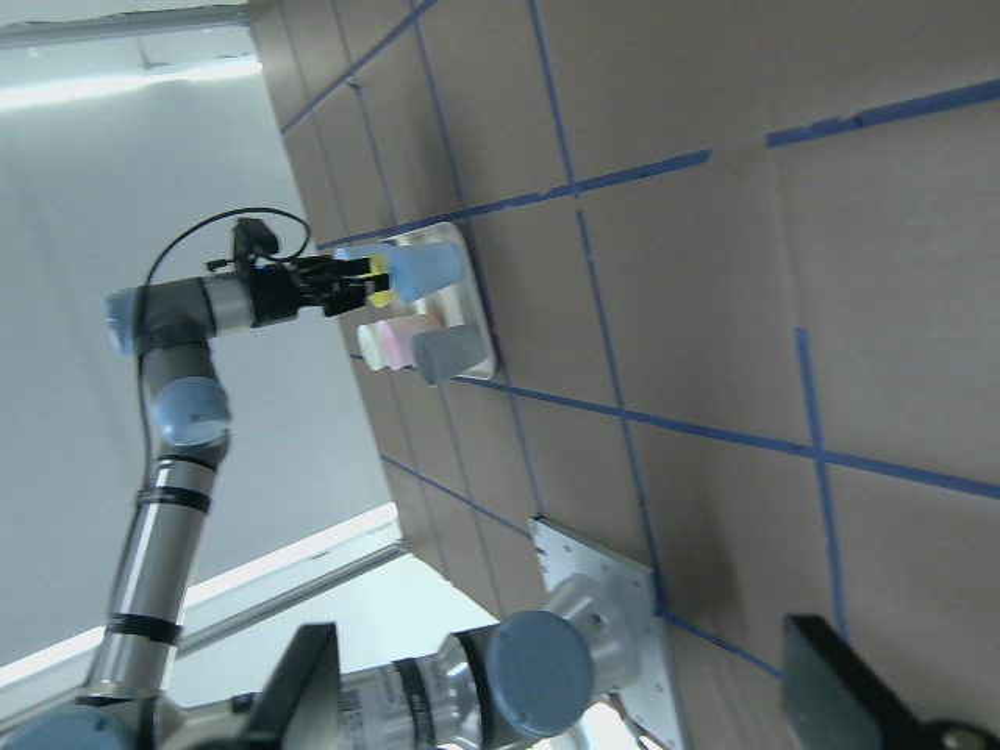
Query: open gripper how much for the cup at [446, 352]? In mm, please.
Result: approximately 65 millimetres
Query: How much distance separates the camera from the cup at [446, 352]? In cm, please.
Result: approximately 95.9 centimetres
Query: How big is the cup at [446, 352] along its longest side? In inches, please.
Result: approximately 3.8 inches
